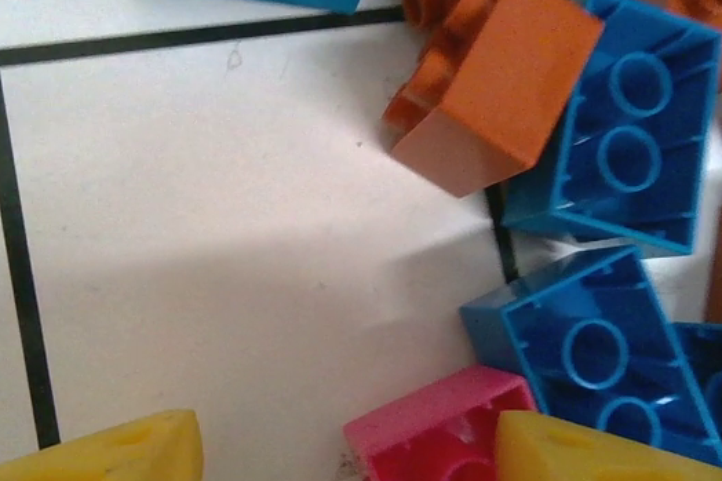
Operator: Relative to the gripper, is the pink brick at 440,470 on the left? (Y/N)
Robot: N
